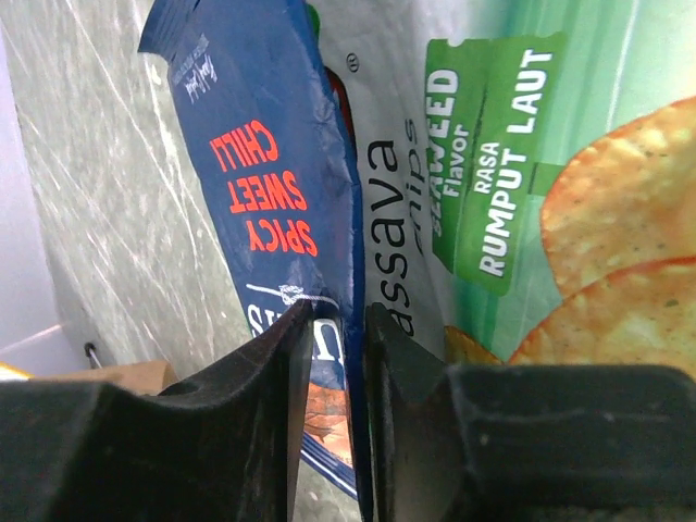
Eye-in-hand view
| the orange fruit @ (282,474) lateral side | Not visible. |
